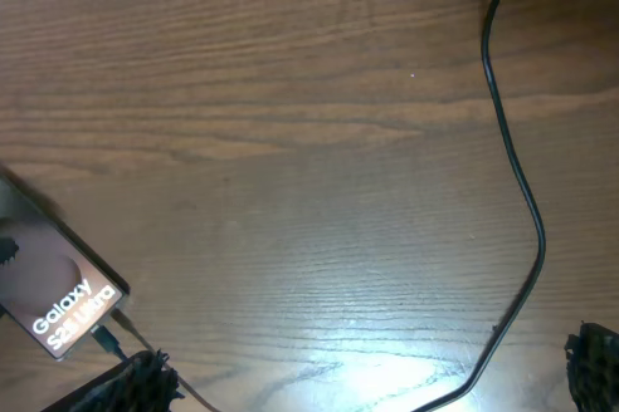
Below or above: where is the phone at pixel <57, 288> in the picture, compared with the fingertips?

above

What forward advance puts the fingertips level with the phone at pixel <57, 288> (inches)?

~9.2 in

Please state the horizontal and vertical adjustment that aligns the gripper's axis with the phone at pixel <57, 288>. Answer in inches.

10.6 in to the left, 5.2 in down

